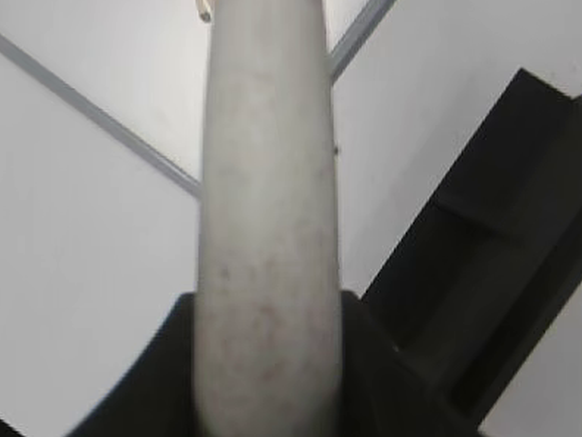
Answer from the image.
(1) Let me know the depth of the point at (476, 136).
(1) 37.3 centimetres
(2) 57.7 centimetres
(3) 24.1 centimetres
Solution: 1
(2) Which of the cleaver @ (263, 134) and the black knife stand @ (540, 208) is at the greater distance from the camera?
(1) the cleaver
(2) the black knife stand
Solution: 2
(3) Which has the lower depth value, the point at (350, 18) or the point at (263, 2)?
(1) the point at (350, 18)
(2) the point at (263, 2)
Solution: 2
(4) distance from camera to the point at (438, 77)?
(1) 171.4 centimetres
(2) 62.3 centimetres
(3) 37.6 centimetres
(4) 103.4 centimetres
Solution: 3
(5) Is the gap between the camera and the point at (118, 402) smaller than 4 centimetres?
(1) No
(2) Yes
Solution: 1
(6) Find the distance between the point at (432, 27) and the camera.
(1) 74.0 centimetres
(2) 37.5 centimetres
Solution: 2
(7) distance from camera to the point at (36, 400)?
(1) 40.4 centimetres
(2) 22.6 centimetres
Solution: 1
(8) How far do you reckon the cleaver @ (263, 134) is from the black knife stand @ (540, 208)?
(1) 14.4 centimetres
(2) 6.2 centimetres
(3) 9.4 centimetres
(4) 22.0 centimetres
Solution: 4
